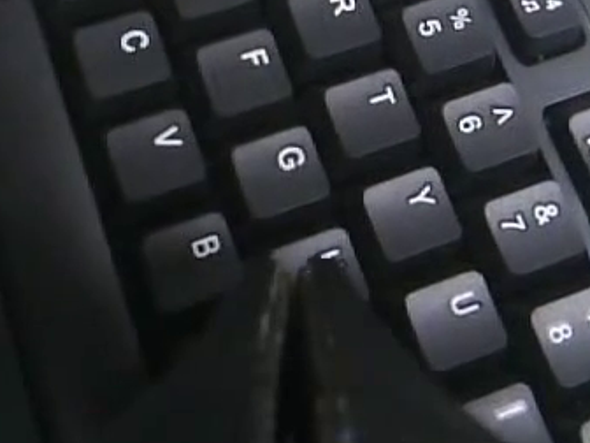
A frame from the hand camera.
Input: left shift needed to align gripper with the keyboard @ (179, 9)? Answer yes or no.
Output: Yes.
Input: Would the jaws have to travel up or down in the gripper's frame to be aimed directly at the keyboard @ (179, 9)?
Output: Up.
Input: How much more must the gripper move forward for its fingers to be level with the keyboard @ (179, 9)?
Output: 5.1 cm.
